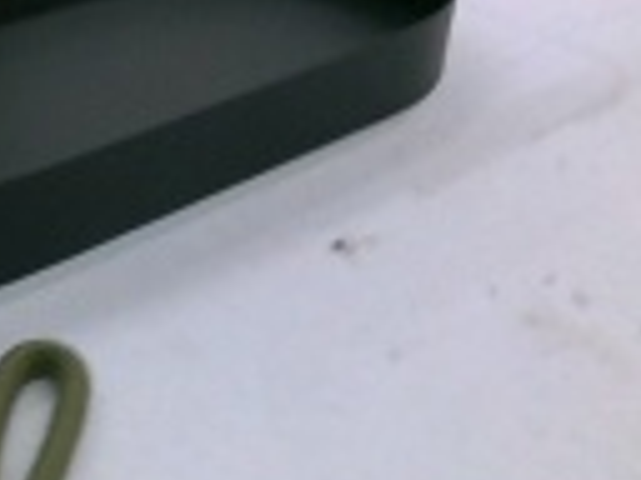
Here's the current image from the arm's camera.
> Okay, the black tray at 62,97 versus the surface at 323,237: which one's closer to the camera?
Of the black tray at 62,97 and the surface at 323,237, the shallower in depth is the surface at 323,237.
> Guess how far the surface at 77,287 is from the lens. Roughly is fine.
The range from the camera to the surface at 77,287 is 0.27 m.
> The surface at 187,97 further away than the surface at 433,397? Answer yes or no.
yes
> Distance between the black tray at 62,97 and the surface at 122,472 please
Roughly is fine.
Measured in 3D, the distance from the black tray at 62,97 to the surface at 122,472 is 0.17 m.
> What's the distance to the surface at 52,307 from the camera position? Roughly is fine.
The distance between the lens and the surface at 52,307 is 0.26 m.
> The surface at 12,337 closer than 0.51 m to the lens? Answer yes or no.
yes
